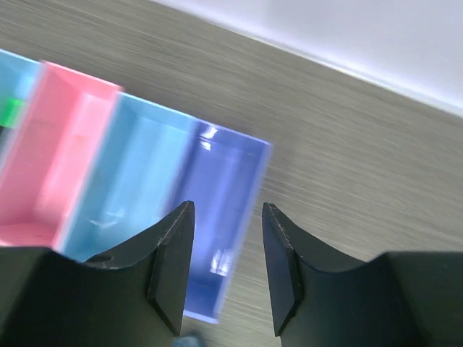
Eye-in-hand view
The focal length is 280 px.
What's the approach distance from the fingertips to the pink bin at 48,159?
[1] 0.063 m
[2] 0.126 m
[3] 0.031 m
[2] 0.126 m

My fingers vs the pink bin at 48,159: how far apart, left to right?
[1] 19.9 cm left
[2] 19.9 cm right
[1] 19.9 cm left

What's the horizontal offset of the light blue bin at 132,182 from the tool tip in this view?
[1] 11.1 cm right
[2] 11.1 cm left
[2] 11.1 cm left

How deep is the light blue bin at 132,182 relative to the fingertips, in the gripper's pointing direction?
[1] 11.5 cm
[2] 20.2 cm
[1] 11.5 cm

